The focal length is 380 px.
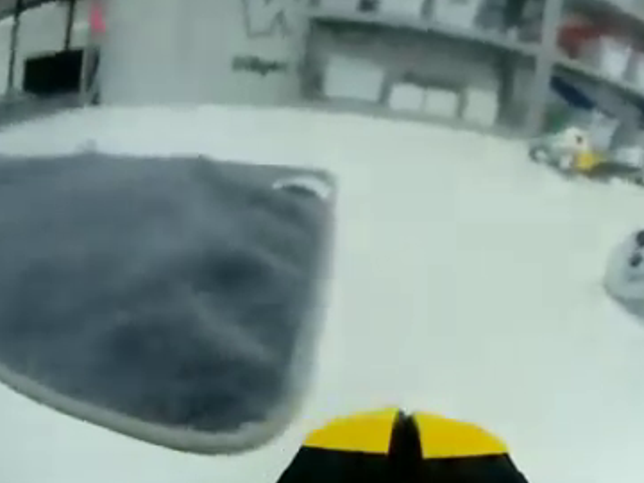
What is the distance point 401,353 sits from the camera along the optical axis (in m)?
0.224

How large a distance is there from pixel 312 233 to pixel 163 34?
2824 mm

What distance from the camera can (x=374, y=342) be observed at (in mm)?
225

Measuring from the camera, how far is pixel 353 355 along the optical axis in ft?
0.675

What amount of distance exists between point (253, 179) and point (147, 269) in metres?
0.208

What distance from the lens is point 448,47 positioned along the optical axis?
79.00 inches

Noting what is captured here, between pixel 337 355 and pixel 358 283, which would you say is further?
pixel 358 283

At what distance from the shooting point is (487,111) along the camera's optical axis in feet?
7.030

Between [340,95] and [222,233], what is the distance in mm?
2186

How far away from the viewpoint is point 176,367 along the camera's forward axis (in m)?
0.144

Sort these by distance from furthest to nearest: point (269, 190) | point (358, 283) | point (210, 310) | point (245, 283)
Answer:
1. point (269, 190)
2. point (358, 283)
3. point (245, 283)
4. point (210, 310)

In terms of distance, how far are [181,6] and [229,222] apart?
2814mm

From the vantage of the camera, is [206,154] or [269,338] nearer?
[269,338]

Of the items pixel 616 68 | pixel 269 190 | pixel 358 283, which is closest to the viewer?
pixel 358 283

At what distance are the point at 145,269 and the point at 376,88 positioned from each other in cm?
223.2

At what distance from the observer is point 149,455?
0.103m

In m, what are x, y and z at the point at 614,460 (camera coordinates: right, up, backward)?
(0.161, -0.131, -0.144)

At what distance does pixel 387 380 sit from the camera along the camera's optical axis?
0.195 metres

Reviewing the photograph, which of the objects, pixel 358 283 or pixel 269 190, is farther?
pixel 269 190

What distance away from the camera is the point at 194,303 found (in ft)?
0.612

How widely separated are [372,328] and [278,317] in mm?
66

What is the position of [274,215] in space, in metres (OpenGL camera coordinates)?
(-0.041, 0.022, -0.329)

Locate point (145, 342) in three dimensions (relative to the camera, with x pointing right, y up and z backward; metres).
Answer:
(-0.078, -0.043, -0.149)
